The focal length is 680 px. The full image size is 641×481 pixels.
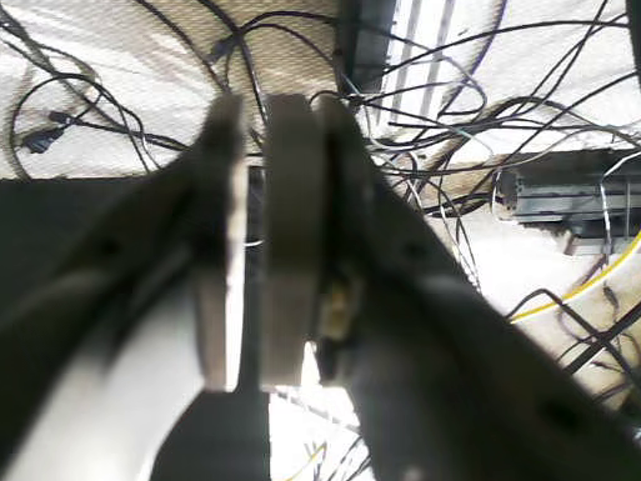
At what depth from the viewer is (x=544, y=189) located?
79.4cm

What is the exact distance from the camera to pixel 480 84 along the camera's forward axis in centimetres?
72.1

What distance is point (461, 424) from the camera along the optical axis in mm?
70

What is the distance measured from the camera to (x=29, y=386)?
0.063 metres

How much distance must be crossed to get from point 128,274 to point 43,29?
2.062 feet

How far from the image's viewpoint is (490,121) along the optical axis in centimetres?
75.1

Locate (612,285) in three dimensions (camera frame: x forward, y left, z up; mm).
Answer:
(981, -401, -59)

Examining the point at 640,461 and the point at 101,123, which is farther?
the point at 101,123

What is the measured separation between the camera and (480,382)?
0.069m

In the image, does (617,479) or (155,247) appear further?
(155,247)

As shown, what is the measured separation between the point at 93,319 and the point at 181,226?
20mm

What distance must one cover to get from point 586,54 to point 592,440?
2.358ft

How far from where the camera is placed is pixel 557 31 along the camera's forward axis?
68.4cm

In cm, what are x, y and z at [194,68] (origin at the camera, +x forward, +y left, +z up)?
(66.7, 12.8, 17.4)

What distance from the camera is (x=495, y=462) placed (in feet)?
0.212

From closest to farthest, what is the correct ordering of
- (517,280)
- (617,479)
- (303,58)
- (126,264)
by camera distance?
1. (617,479)
2. (126,264)
3. (303,58)
4. (517,280)

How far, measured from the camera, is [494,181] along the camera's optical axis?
81.6 centimetres

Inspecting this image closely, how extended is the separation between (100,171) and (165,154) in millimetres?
79

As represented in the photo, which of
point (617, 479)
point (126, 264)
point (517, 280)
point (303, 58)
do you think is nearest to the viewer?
point (617, 479)

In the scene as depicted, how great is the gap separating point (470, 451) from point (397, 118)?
67.3cm

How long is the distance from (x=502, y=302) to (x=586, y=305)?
13.1 centimetres

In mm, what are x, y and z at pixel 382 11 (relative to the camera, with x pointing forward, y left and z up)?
(586, -54, 200)
